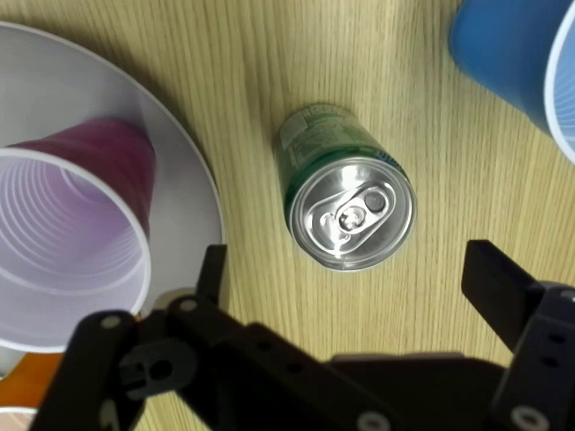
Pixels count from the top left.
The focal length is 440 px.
Depth-wise, point x=569, y=216 exceeds point x=572, y=44 by 6.9 cm.
Depth comparison of point x=320, y=373 and point x=90, y=43: the farther is point x=90, y=43.
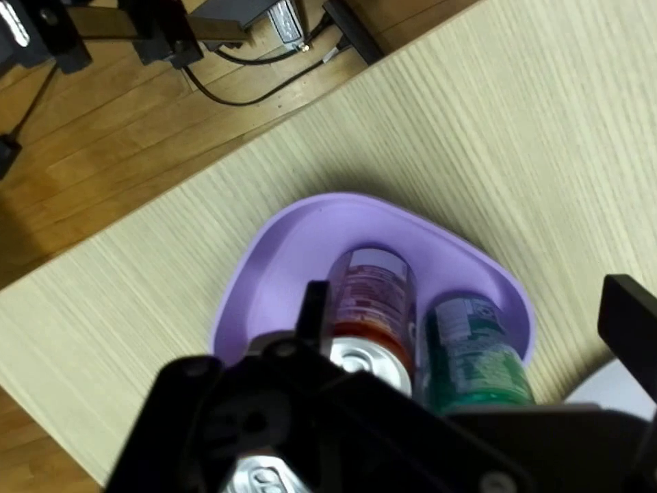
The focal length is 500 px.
Depth comparison of point x=403, y=305 and point x=259, y=111: the farther is point x=259, y=111.
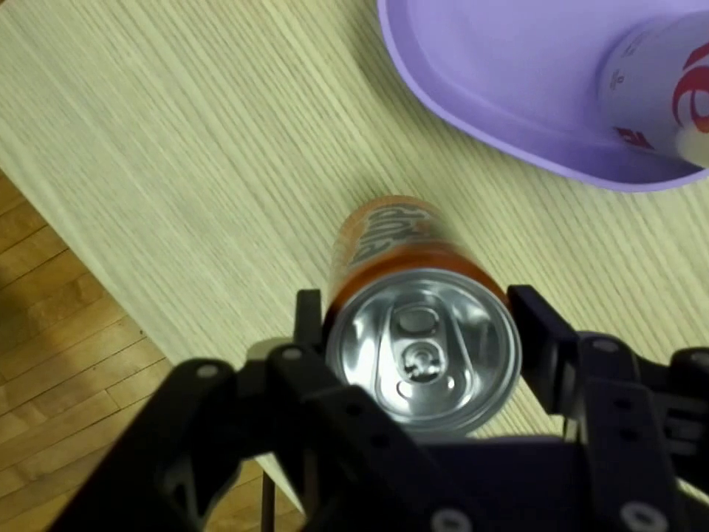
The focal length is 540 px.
Depth comparison of point x=423, y=64 and point x=541, y=307: the farther is point x=423, y=64.
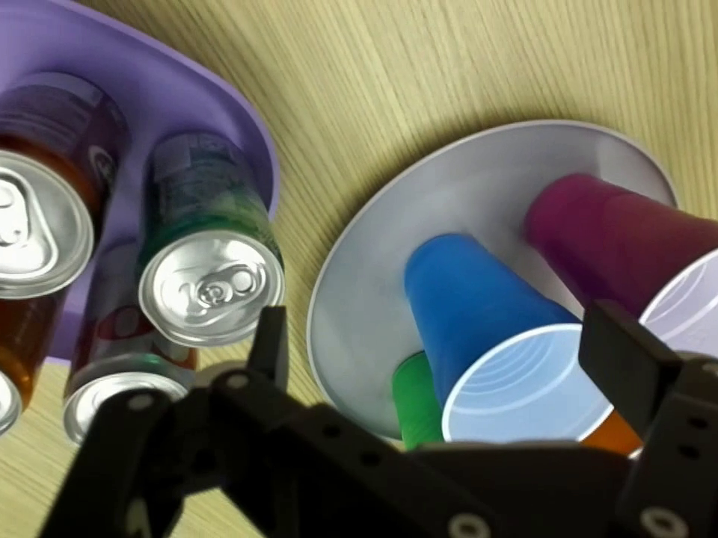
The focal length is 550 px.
Depth comparison of point x=425, y=271 and point x=76, y=85: the farther is point x=425, y=271.
